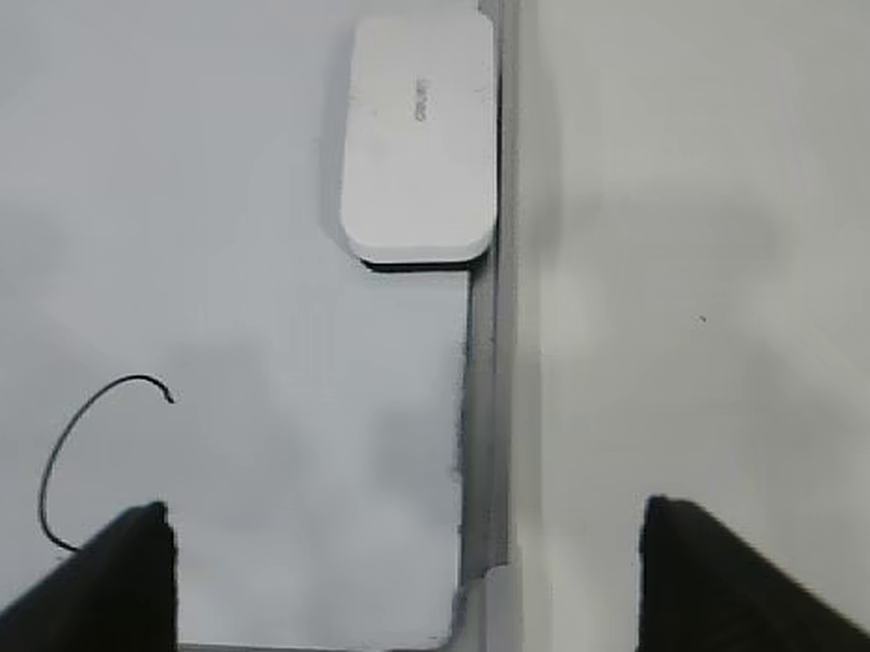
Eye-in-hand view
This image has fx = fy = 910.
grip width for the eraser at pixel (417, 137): 6.0 cm
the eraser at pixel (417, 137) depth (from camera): 36.0 cm
